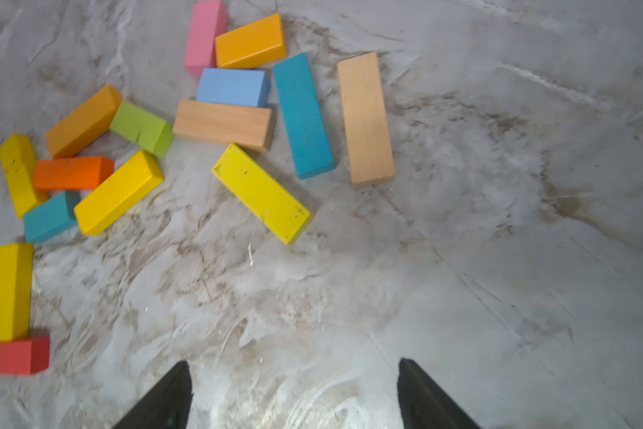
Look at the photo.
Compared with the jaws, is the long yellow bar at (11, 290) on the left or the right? Hmm, left.
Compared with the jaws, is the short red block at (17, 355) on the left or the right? Hmm, left.
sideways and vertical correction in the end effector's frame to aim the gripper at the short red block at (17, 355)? Move 10.5 in to the left and 5.1 in down.
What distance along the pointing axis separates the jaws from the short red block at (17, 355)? 4.2 in more.
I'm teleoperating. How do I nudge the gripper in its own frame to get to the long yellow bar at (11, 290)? Using the gripper's own axes, the move from the fingertips to the long yellow bar at (11, 290) is 11.4 in to the left, 3.3 in down and 5.7 in forward.
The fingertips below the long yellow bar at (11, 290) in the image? Yes.
